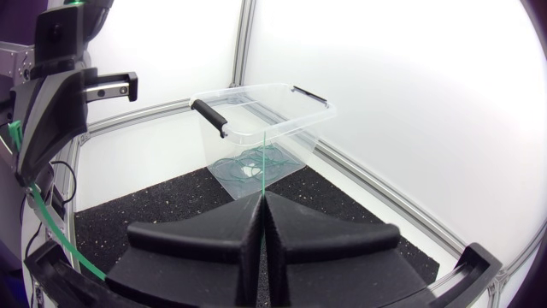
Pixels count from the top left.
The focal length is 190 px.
Q: Where along the depth axis is point 114,155, counting from the camera? Use millimeters. Format: JSON
A: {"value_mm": 437}
Q: Pick the nearer of point 336,53 and point 383,22. Format: JSON
A: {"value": "point 383,22"}
Q: What is the distance between the camera and point 412,77? Use millimeters. Format: JSON
A: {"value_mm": 352}
Q: For this image, determine the depth of point 167,140. Use millimeters. Format: JSON
A: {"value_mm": 536}
Q: What distance separates point 372,38 from the camera? Use millimeters. Format: JSON
A: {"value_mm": 398}
Q: What depth does the camera see point 226,163 at? Use millimeters. Format: JSON
A: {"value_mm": 345}
Q: Estimate the distance that separates point 383,22 and point 114,155. Use millimeters. Format: JSON
A: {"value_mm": 814}
Q: Point 372,38 to point 226,163, how far? Use millimeters. Format: JSON
A: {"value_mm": 470}
